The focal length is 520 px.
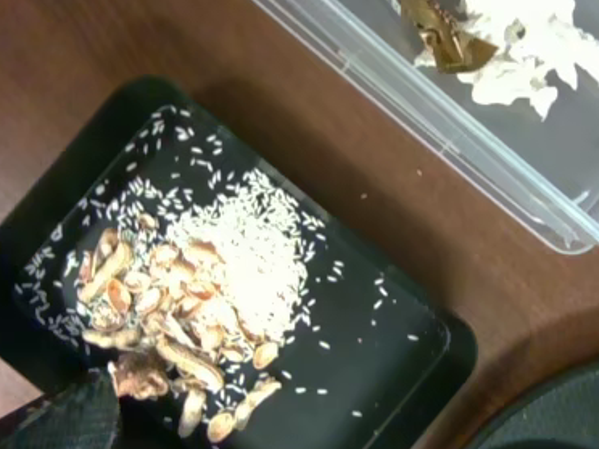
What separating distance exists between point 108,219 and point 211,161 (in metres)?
0.077

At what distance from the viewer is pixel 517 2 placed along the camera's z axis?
1.006 feet

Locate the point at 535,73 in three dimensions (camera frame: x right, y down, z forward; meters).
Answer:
(0.153, -0.098, 0.318)

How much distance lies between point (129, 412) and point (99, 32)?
252mm

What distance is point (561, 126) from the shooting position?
0.333m

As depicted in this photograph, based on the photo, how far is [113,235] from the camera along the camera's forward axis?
364 mm

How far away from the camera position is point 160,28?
14.39 inches

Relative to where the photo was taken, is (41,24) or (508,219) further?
(41,24)

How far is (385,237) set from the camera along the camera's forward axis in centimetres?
34.9

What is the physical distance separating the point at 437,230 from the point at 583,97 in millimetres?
137

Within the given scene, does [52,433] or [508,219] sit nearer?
[52,433]

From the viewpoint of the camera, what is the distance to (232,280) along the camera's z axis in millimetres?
356

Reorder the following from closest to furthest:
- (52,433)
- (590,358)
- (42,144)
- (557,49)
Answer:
(52,433), (557,49), (590,358), (42,144)

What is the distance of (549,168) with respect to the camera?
1.095 feet

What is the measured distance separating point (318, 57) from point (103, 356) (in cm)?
24.3

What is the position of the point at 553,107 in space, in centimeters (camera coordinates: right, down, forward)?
(17.2, -8.0, 33.3)

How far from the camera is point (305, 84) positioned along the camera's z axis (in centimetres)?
35.5

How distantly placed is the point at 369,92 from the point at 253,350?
0.189m

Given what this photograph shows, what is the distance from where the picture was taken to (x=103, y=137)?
1.132 feet

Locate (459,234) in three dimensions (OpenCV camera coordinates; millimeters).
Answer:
(109, 7, 344)

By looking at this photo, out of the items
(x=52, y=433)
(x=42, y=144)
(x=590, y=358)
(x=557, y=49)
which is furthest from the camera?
(x=42, y=144)

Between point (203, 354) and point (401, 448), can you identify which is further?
point (203, 354)

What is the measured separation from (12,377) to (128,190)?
143 mm
